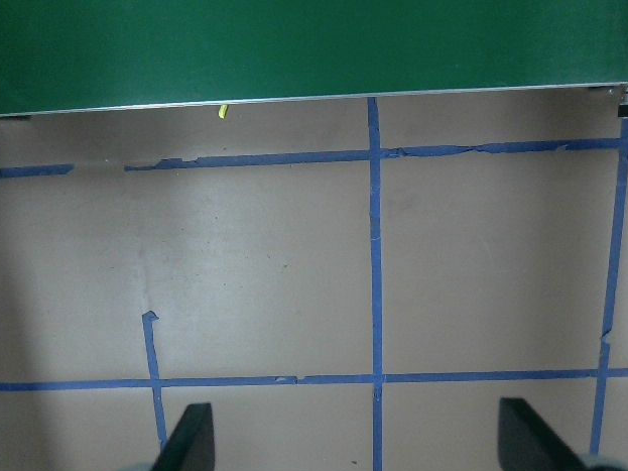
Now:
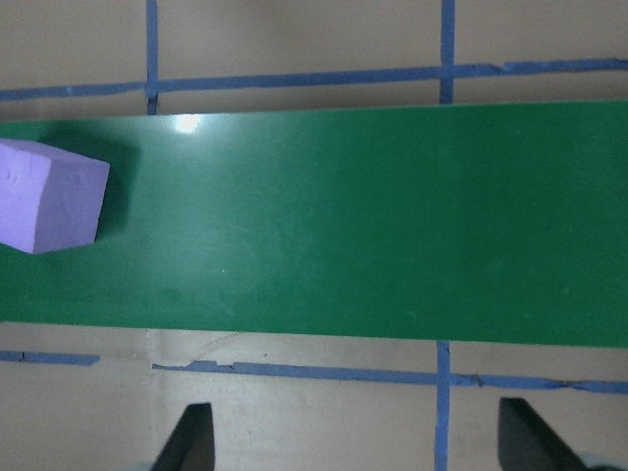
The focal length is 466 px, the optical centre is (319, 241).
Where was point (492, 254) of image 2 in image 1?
[405, 16]
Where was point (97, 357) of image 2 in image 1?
[71, 166]
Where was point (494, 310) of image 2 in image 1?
[408, 63]
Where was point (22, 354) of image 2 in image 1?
out of view
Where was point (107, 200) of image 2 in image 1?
out of view
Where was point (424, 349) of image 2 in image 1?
[358, 130]
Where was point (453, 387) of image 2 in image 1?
[382, 160]
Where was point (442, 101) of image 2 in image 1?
out of view
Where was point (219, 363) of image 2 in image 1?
[184, 160]
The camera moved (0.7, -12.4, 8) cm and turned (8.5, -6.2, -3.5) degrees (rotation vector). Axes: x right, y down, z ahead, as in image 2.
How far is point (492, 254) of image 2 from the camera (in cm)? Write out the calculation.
In image 1: (405, 16)
Lens distortion: small
Corrected for the turn = (405, 16) rotated by (-8.5, 6.2, 3.5) degrees = (463, 98)
Disparity in y = 98 − 254 = -156 px
Pixels from centre = 98 − 241 = -143 px
Depth = (focal length × move down − pixels from centre × move ahead) ÷ disparity = (466 × (-12.4) − (-143) × 8) ÷ (-156) = (-5778.4 − (-1144)) ÷ (-156) = -4634.4 ÷ (-156) = 29.7 cm
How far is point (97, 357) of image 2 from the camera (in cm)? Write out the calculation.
In image 1: (71, 166)
Lens distortion: small
Corrected for the turn = (71, 166) rotated by (-8.5, 6.2, 3.5) degrees = (138, 225)
Disparity in y = 225 − 357 = -132 px
Pixels from centre = 225 − 241 = -16 px
Depth = (focal length × move down − pixels from centre × move ahead) ÷ disparity = (466 × (-12.4) − (-16) × 8) ÷ (-132) = (-5778.4 − (-128)) ÷ (-132) = -5650.4 ÷ (-132) = 42.8 cm
